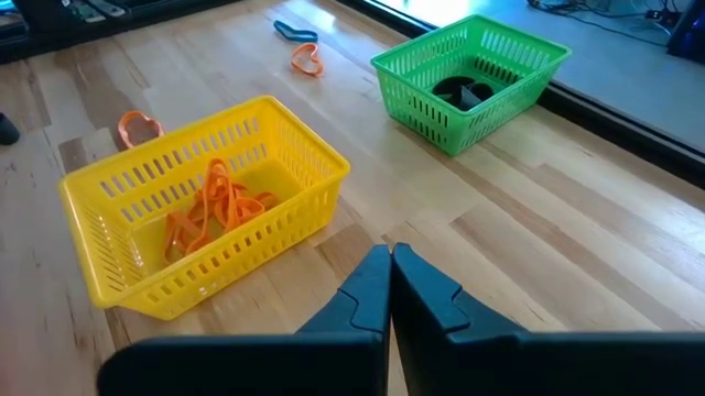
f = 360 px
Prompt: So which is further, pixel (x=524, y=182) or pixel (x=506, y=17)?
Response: Pixel (x=506, y=17)

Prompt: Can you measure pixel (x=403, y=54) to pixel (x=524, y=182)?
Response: Around 16.0 cm

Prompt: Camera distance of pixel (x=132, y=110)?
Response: Around 37.0 cm

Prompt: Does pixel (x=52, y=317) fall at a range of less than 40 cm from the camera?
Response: Yes

